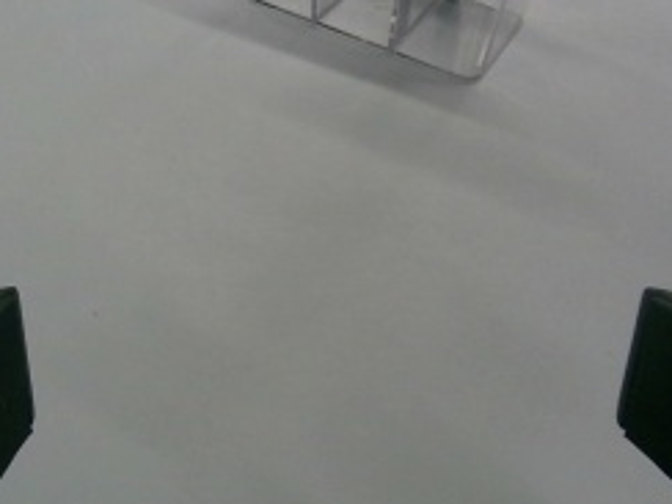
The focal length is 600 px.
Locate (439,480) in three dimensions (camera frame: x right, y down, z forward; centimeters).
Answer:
(3.0, 6.9, 18.1)

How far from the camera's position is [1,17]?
298mm

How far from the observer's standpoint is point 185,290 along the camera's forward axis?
21.2 cm

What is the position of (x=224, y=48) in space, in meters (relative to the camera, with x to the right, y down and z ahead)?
(-0.054, -0.098, 0.288)

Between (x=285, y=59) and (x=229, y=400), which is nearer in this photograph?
(x=229, y=400)

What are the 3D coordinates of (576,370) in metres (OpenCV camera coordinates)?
(0.078, 0.039, 0.204)

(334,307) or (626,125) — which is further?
(626,125)

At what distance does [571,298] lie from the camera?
0.719 ft

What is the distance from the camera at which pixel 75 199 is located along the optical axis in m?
0.23

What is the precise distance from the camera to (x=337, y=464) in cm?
18.1

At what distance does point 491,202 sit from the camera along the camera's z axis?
9.50 inches

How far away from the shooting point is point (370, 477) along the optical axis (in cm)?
18.0

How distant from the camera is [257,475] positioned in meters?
0.18

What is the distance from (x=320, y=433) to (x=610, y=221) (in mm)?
137

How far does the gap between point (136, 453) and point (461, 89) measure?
203mm

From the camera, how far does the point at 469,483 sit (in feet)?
0.59

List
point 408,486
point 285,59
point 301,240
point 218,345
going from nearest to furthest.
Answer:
point 408,486, point 218,345, point 301,240, point 285,59

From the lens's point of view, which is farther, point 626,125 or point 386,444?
point 626,125

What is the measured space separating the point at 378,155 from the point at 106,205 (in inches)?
4.43

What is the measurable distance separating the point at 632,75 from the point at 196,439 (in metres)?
0.24

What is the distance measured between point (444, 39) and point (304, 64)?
6.3cm

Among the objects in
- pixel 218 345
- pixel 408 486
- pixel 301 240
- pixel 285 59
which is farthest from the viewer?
pixel 285 59
